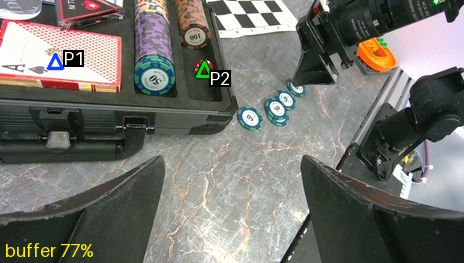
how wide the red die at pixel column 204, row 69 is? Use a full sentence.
The span of the red die at pixel column 204, row 69 from edge to edge is 24 mm.

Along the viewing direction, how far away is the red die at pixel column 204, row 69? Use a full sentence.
The distance between the camera and the red die at pixel column 204, row 69 comes out to 286 mm.

